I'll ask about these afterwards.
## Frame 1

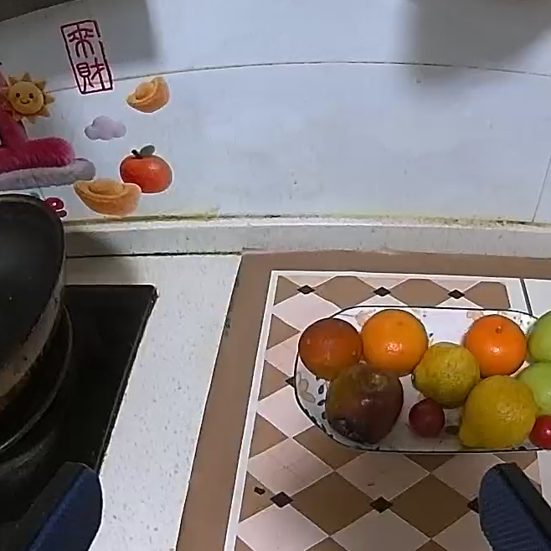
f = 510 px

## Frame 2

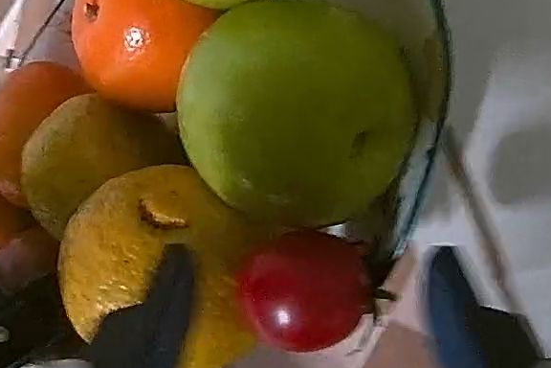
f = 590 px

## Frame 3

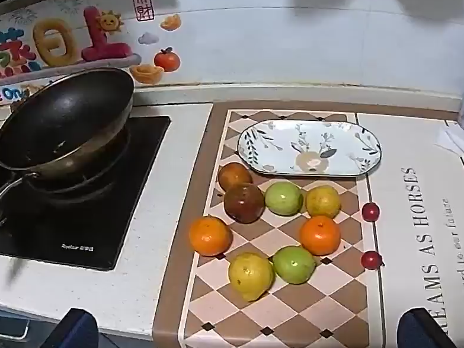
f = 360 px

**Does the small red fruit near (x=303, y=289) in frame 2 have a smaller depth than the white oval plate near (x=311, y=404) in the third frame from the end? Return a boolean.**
True

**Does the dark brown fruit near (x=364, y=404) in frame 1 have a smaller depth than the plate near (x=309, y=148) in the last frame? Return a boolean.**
True

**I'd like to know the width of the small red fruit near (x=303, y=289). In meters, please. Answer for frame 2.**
0.030 meters

